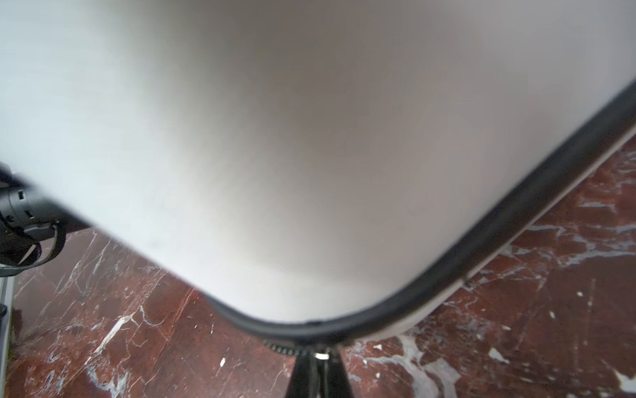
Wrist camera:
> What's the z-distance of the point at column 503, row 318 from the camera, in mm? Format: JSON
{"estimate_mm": 135}
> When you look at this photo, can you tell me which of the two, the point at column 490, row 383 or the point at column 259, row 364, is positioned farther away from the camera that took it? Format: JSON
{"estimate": "point at column 259, row 364"}
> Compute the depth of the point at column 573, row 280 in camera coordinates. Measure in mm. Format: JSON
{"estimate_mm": 135}
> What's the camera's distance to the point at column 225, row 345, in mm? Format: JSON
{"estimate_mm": 182}
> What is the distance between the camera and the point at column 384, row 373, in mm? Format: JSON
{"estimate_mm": 138}
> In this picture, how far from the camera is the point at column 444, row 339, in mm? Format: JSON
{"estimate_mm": 138}
